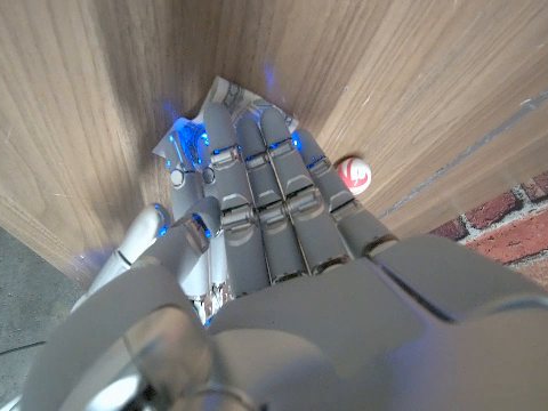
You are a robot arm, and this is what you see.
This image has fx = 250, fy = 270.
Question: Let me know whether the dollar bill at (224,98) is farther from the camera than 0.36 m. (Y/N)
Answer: N

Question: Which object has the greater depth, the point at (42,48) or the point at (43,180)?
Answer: The point at (43,180)

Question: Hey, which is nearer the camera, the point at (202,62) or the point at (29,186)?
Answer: The point at (202,62)

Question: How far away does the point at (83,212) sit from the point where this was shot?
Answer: 0.199 m

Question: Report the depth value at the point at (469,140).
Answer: 0.304 m

